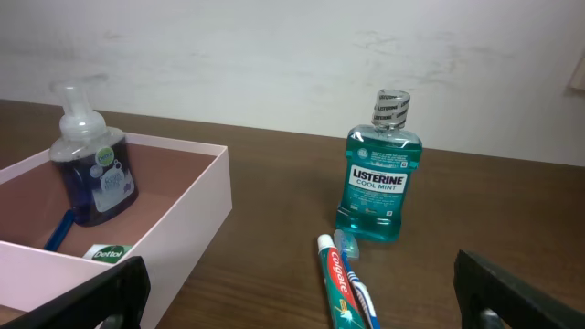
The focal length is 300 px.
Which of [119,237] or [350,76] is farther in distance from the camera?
[350,76]

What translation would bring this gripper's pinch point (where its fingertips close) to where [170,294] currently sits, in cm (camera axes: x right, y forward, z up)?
(-10.8, 17.2, -8.4)

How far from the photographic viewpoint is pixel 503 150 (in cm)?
57.1

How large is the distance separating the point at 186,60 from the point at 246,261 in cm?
46.9

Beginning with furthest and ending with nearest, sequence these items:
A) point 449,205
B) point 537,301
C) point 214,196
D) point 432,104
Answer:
1. point 432,104
2. point 449,205
3. point 214,196
4. point 537,301

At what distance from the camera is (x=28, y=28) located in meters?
0.66

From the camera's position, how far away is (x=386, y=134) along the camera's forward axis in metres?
0.29

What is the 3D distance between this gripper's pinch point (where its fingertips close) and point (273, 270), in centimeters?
23.2

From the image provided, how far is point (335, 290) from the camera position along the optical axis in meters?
0.27

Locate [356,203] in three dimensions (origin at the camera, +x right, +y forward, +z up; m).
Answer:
(0.076, 0.340, -0.046)

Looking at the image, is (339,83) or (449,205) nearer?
(449,205)

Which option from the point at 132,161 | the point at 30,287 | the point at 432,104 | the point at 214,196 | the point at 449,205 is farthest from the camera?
the point at 432,104

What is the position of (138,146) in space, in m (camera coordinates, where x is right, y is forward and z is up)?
(-0.194, 0.378, 0.022)

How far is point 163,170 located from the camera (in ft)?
1.25

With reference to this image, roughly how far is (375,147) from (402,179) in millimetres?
48

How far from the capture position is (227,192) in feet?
1.22

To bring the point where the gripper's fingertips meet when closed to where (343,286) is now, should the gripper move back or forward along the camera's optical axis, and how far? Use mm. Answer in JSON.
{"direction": "forward", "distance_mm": 179}

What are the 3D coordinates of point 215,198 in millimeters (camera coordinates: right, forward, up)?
(-85, 337, -40)

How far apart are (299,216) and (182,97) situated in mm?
427

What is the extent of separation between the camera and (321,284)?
29.8cm

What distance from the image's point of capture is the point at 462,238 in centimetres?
36.6

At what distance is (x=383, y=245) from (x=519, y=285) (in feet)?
0.96

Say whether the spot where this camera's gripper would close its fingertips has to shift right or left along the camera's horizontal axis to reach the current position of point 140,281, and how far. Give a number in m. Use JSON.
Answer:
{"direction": "left", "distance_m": 0.046}

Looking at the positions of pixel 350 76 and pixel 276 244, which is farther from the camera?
pixel 350 76

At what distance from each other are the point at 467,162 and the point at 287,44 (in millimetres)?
405

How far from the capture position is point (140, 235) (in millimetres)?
348
